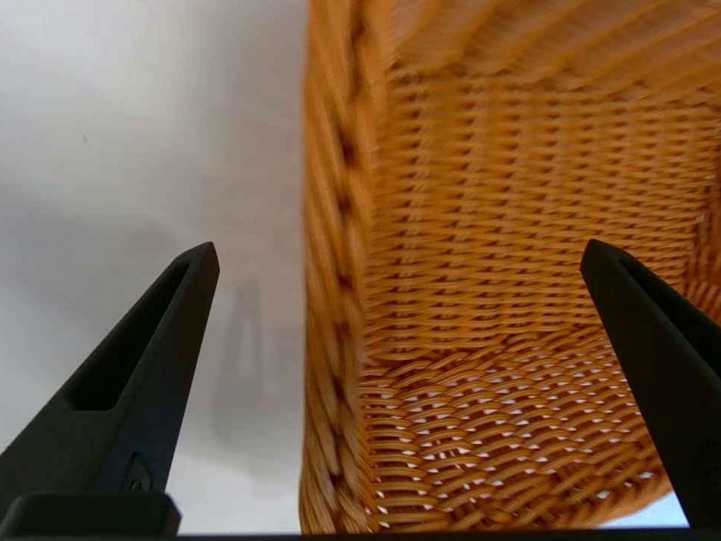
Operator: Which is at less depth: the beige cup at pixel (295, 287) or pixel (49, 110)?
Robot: This photo doesn't show any beige cup.
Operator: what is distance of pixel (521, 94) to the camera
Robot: It's roughly 19.5 cm from the lens.
